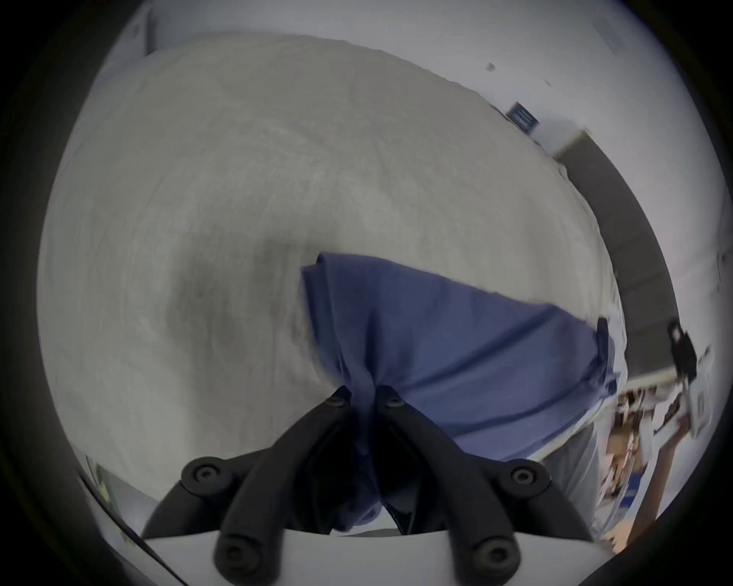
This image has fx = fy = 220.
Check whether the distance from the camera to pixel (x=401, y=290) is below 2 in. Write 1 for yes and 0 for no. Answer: 0
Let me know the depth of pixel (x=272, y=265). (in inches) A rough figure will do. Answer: Somewhere near 5 in.
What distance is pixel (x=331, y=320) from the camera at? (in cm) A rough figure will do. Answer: About 12 cm.
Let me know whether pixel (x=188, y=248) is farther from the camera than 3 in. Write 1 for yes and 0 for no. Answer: 1
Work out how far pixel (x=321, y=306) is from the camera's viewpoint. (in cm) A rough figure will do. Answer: The camera is 12 cm from pixel (x=321, y=306).
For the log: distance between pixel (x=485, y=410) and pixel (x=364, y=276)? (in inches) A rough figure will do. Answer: Looks like 6 in.
